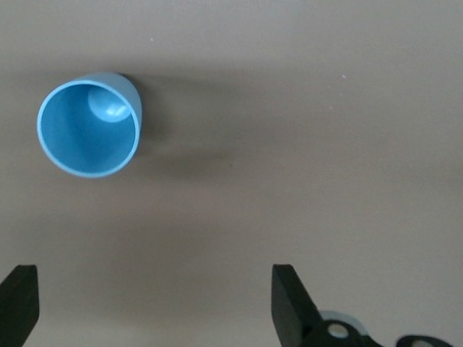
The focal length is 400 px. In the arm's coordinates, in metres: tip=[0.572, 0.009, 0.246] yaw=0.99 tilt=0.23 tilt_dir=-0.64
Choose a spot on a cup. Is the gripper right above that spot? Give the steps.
Cup: at (90, 129)
Where the gripper would land: (174, 106)
Offset right in the picture ~ -0.080 m
Offset up in the picture ~ -0.014 m
Picture right, in the arm's axes = (cos(yaw), sin(yaw)) = (cos(0.99), sin(0.99)) = (0.549, 0.836)
Picture up, in the arm's axes = (-sin(yaw), cos(yaw)) = (-0.836, 0.549)
Move = offset right * picture right + offset up * picture up = -0.080 * (0.549, 0.836) + (-0.014) * (-0.836, 0.549) = (-0.032, -0.075) m
Goal = tip + move = (0.572, 0.009) + (-0.032, -0.075) = (0.540, -0.066) m
Distance to move = sqrt((-0.032)**2 + (-0.075)**2) = 0.082 m
Lined up (within 0.02 m)? 0.082 >= 0.02, so no
